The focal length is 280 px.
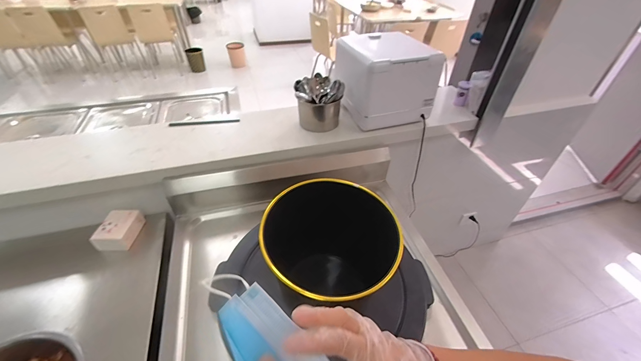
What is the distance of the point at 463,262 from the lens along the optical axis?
5.349 feet

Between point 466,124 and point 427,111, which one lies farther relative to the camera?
point 466,124

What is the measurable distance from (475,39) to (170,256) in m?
1.670

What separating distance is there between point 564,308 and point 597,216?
0.904 meters

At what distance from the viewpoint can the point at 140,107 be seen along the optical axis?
1.338m

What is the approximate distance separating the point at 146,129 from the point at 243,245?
0.512 metres

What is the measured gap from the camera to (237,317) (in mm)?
278

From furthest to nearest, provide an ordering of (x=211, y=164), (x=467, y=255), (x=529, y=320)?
(x=467, y=255), (x=529, y=320), (x=211, y=164)

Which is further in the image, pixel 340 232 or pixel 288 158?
pixel 288 158

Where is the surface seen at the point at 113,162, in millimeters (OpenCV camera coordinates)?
(-571, -50, 781)

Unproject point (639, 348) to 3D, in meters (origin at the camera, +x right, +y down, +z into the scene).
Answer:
(1.478, 0.779, 1.307)

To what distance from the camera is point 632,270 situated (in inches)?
64.87

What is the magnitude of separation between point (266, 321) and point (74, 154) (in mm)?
842

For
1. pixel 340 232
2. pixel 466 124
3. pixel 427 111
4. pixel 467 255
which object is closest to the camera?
pixel 340 232

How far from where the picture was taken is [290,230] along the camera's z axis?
70.6cm

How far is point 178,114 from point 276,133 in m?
0.687

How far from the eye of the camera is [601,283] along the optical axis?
61.60 inches

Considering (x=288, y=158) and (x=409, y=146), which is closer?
(x=288, y=158)

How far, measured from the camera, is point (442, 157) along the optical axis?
6.018ft

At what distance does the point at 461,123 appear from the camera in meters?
1.033

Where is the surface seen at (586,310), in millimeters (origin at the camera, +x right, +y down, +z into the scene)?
(1363, 668, 1446)

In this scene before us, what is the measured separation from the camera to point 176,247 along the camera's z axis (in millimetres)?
759

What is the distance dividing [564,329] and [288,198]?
1615 millimetres
